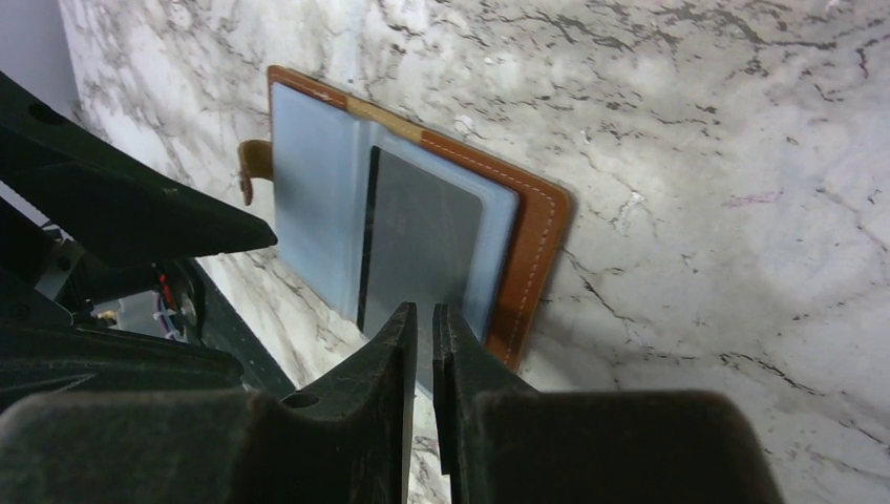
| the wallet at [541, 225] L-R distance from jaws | 3.4 cm right |
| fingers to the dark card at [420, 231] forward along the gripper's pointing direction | 3.0 cm |
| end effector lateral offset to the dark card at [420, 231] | 0.3 cm left |
